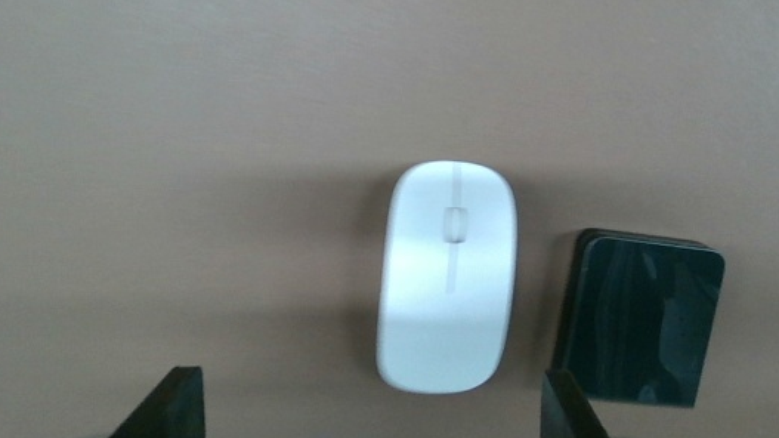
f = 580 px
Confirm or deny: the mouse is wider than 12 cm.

no

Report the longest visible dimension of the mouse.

about 11.4 cm

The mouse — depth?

about 26.2 cm

